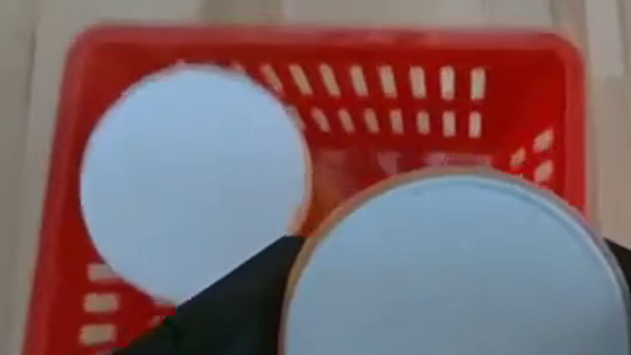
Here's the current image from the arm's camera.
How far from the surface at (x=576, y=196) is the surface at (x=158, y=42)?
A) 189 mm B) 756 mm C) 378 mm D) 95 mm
D
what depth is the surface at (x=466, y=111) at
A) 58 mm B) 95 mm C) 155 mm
C
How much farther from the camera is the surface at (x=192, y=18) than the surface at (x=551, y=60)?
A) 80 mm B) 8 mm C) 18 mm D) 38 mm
A
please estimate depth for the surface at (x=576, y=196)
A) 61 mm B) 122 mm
B
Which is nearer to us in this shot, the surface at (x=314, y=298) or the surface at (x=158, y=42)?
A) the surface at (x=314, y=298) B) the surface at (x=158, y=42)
A
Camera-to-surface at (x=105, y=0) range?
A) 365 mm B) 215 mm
B
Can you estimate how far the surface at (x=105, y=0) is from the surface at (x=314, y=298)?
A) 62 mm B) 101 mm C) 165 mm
C
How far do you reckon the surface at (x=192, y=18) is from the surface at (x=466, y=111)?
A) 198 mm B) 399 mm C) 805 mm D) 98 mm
D
